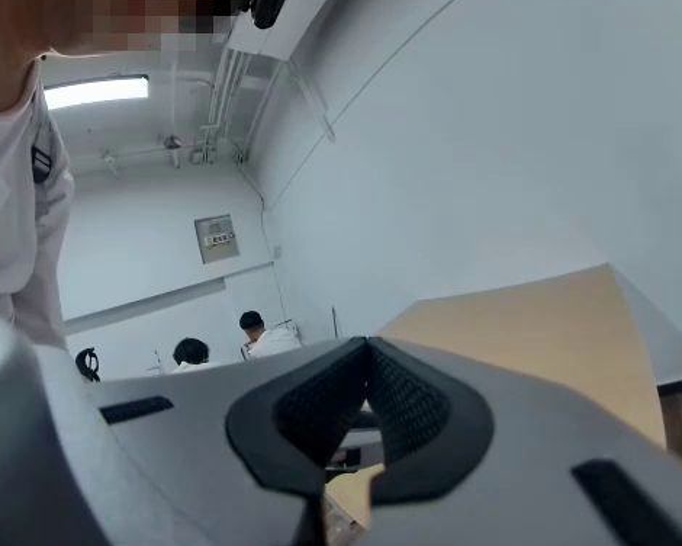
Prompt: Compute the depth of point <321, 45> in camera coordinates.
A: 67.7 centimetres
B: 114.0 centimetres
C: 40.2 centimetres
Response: B

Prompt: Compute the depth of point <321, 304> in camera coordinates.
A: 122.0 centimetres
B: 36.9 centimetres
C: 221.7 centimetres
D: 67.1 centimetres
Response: C

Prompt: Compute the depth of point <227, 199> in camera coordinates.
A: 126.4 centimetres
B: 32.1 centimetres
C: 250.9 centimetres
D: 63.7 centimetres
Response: C

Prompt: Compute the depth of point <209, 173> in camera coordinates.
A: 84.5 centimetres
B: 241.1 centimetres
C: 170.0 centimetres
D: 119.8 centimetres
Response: B

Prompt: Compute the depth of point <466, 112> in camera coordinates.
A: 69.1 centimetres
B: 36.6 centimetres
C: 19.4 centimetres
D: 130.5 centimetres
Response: A

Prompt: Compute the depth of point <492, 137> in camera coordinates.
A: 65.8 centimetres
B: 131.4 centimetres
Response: A

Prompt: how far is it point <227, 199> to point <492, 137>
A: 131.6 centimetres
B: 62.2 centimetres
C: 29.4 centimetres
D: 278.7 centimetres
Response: D

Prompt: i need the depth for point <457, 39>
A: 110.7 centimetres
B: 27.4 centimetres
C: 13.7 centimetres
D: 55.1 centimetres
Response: D

